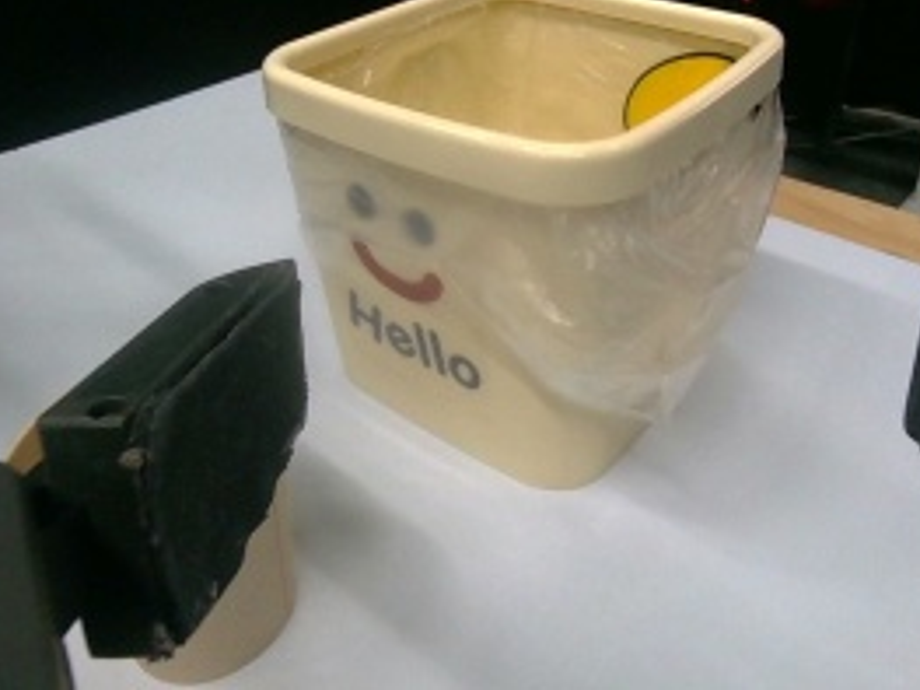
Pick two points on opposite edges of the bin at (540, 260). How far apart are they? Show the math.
Real size ≈ 16.5 cm
Opposite edges: (296, 186), (743, 270)
Size in the image = √((743 - 296)² + (270 - 186)²) = 455 px
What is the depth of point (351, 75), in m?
0.307
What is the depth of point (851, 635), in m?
0.244
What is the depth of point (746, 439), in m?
0.316
